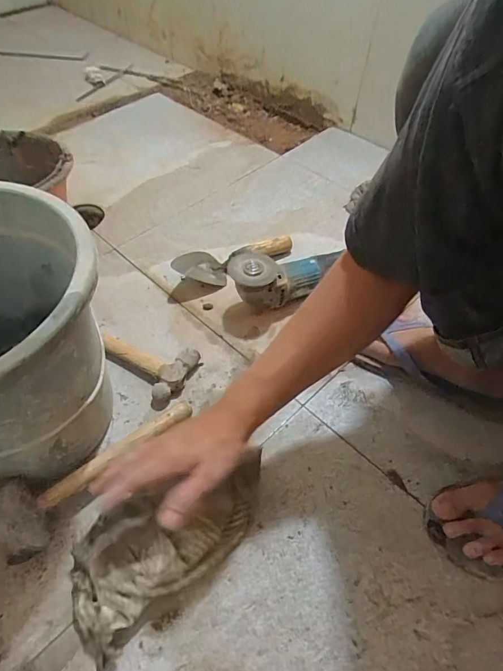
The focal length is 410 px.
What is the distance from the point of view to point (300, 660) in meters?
0.429

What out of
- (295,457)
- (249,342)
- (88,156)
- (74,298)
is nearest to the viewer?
(74,298)

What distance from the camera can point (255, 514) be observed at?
0.516m

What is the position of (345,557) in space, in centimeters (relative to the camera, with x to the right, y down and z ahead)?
(11.5, 27.3, 49.5)

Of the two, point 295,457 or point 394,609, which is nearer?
point 394,609

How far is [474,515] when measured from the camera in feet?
1.659

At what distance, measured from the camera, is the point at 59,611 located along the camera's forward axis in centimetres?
44.6

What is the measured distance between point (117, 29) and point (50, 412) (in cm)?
166.4

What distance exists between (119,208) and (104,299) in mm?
285

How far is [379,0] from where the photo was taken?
36.30 inches

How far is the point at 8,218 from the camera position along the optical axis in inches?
19.21

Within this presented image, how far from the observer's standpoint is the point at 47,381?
396 mm

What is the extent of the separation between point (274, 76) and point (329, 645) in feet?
4.227

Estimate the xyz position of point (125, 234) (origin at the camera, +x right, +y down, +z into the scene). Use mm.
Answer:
(-270, -214, 875)

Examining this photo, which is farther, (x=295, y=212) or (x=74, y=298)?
(x=295, y=212)

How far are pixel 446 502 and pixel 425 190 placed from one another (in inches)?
16.01

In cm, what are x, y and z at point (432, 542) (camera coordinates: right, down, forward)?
(22.4, 25.7, 50.5)

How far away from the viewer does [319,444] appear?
1.928 feet

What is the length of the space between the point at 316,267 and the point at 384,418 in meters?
0.281

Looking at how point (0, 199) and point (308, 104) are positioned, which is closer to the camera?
point (0, 199)

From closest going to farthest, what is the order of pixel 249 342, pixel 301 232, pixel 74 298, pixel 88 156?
pixel 74 298 → pixel 249 342 → pixel 301 232 → pixel 88 156

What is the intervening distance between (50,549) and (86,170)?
90.6 cm

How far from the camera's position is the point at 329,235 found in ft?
2.925
